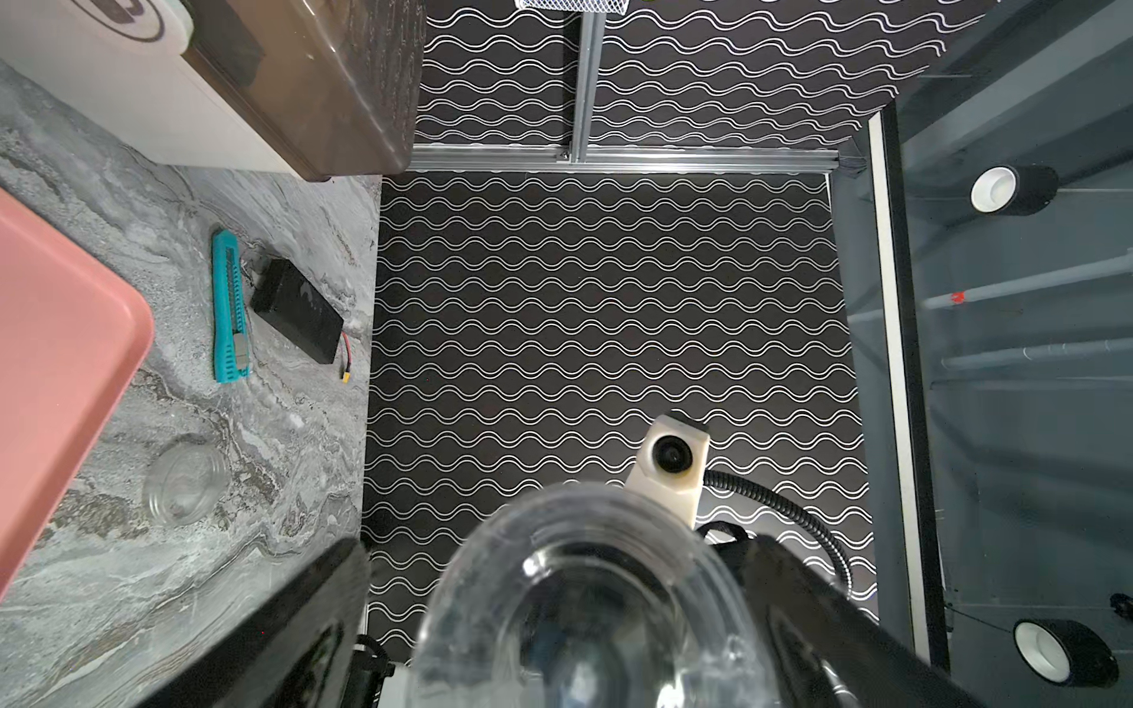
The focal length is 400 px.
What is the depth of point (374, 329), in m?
0.784
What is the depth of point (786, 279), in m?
0.805
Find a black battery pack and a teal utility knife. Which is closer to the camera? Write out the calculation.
Black battery pack: at (288, 303), depth ≈ 46.6 cm
Teal utility knife: at (230, 350), depth ≈ 40.0 cm
Comparison: 40.0 < 46.6
Closer to the camera: teal utility knife
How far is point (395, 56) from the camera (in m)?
0.291
